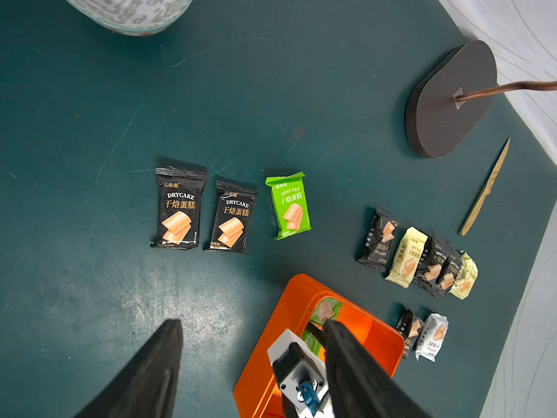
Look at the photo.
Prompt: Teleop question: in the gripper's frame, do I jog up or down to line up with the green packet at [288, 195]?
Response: down

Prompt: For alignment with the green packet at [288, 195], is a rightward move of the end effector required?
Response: yes

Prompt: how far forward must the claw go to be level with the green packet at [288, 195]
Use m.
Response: about 0.198 metres

